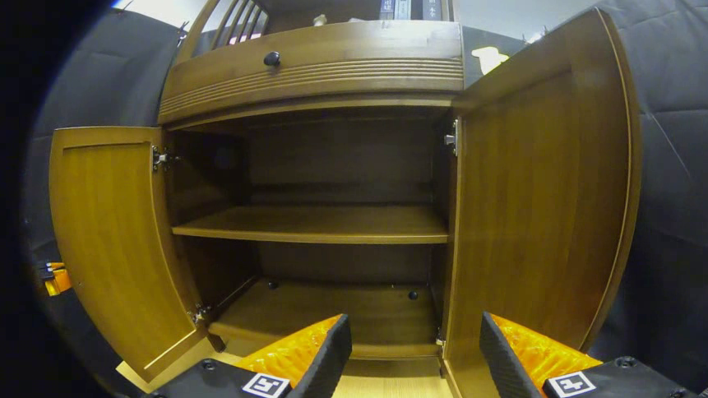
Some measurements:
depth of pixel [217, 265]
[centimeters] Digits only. 56.5
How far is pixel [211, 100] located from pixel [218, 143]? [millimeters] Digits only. 234
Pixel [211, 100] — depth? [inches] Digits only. 14.7
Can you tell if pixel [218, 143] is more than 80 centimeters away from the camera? No
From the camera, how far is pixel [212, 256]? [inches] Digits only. 21.7
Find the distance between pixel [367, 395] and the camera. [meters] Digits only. 0.344
